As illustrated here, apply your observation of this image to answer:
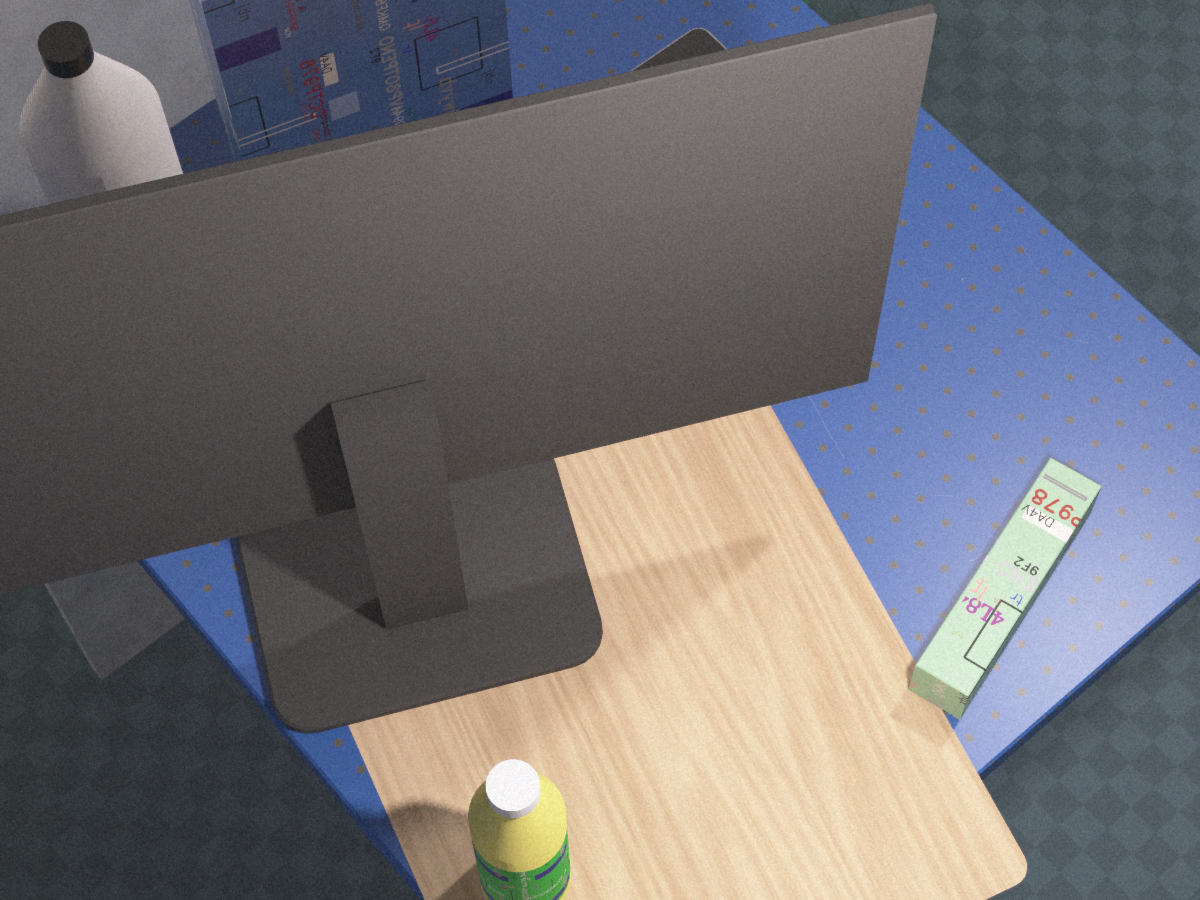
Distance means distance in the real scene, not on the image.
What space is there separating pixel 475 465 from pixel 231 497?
0.149m

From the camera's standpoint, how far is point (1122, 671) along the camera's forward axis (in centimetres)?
244.4

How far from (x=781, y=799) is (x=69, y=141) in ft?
1.969

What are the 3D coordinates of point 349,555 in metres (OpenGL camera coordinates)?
(-0.166, -0.070, -1.542)

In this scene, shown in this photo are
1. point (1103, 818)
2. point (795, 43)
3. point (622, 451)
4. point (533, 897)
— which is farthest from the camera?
point (1103, 818)

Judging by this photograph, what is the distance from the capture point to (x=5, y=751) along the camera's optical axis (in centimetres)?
241.9

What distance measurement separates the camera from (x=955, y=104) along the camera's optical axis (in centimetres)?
277.2

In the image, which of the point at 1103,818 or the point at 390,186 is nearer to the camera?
the point at 390,186

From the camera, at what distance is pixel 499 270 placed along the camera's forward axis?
1.215m

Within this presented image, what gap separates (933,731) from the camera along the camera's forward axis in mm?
1492

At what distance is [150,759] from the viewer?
95.01 inches

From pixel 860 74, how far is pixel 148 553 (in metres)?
0.530

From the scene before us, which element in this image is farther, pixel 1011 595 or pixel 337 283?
pixel 1011 595

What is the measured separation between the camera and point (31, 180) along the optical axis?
176.6 centimetres

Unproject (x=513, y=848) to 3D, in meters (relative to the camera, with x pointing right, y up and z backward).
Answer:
(-0.049, -0.226, -1.321)

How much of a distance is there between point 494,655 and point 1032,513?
1.188 ft

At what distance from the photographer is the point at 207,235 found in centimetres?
111.7
